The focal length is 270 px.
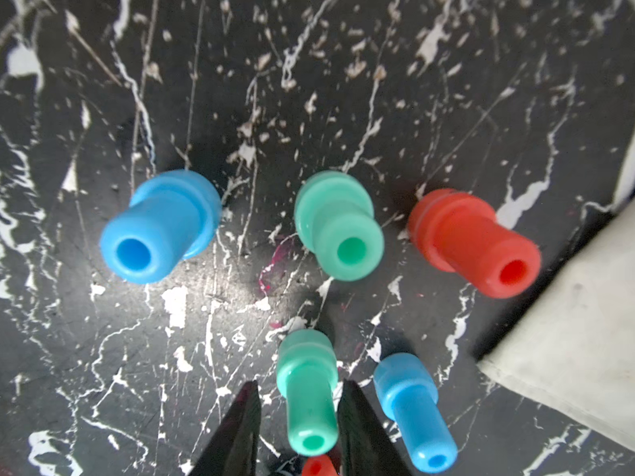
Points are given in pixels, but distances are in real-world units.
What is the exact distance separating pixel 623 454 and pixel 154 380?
29.4 cm

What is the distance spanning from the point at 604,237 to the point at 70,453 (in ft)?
0.904

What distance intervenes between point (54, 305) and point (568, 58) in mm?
209

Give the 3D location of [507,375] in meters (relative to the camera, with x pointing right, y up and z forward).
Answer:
(0.093, -0.063, 0.137)

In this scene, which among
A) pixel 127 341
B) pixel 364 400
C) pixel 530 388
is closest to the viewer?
pixel 364 400

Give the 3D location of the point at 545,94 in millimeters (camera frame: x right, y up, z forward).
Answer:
(79, 47, 99)

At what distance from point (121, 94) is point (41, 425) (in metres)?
0.157

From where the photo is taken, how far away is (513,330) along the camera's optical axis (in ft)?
0.434

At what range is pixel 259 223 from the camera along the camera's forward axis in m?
0.103

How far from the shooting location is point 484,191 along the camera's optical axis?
0.360ft

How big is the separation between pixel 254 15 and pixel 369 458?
0.392ft

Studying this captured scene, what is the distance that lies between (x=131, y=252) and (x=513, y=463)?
0.245 metres

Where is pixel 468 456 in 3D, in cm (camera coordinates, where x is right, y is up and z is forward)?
(9.3, -12.7, 17.2)

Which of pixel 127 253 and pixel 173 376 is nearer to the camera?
pixel 127 253

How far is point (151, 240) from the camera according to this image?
2.44 inches

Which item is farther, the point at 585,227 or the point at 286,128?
the point at 585,227

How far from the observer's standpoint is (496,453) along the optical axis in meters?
0.174

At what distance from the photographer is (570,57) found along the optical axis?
3.79 inches

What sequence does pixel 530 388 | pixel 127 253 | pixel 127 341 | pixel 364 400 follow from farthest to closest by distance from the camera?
pixel 530 388, pixel 127 341, pixel 364 400, pixel 127 253

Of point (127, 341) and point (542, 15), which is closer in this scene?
point (542, 15)

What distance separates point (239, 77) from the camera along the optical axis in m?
0.086

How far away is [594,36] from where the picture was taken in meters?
0.095

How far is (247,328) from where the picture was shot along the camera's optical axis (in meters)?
0.119
